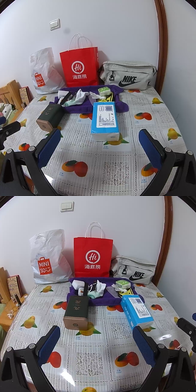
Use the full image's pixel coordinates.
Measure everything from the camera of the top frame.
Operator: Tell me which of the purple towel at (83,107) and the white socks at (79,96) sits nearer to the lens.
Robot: The purple towel is nearer.
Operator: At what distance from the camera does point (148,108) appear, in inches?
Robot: That's 16.4 inches.
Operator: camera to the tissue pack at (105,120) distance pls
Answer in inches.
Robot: Roughly 12.0 inches.
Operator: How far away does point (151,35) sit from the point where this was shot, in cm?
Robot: That's 49.2 centimeters.
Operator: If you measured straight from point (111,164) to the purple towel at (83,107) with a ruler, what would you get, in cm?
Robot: Around 26.7 centimeters.
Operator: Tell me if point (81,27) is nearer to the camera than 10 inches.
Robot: No.
